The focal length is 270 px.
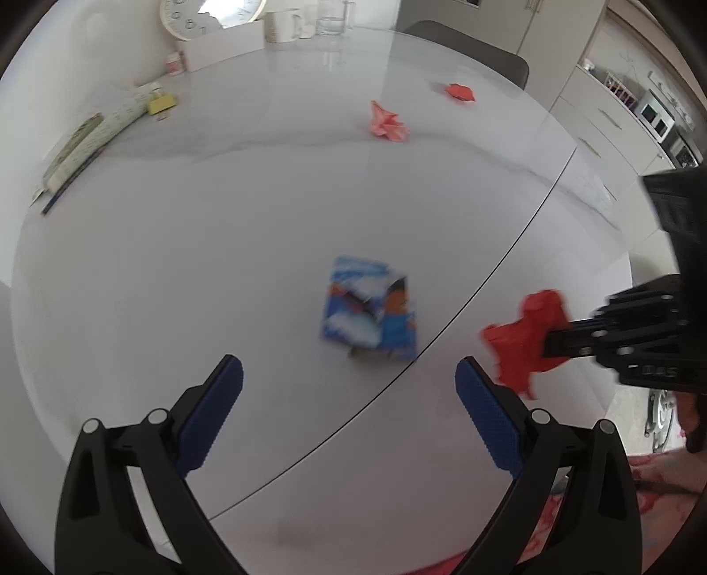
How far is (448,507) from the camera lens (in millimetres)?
141

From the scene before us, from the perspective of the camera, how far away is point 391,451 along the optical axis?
0.520ft

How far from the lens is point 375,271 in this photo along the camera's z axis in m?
0.144

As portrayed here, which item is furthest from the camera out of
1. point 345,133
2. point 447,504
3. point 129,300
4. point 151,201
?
point 345,133

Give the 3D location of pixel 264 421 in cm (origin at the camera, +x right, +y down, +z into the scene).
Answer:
(-5.6, 8.9, 15.9)

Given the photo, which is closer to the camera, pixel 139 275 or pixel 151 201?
pixel 139 275

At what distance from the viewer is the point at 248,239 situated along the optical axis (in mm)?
213

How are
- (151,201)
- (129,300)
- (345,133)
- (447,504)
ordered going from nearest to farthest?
(447,504) → (129,300) → (151,201) → (345,133)

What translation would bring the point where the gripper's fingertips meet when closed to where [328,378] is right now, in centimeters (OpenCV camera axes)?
(-1.3, 2.6, 4.6)

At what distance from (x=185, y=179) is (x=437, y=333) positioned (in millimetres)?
286

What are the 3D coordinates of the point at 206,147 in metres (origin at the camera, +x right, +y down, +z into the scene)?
(-0.168, -0.166, 0.259)

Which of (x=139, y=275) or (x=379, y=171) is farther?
(x=379, y=171)

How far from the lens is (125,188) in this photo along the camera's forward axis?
227 mm

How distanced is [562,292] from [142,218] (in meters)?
0.446

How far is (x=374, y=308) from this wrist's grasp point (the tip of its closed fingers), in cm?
2.9

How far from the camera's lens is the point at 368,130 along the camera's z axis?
0.291 m

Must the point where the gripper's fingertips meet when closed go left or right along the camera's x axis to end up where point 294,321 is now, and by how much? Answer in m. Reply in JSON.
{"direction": "left", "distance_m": 0.037}

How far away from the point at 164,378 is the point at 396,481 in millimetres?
182

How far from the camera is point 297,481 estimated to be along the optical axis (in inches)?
5.67

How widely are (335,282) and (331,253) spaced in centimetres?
7.7

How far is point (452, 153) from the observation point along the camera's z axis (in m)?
0.292

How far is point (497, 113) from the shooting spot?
380mm

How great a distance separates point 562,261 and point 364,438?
0.939 feet

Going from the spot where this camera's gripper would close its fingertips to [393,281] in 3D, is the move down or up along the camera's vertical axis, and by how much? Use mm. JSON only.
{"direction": "up", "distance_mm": 38}

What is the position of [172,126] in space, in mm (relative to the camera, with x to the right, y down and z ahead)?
(-251, -231, 278)

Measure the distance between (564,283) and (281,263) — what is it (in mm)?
295

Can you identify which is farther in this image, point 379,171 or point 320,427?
point 379,171
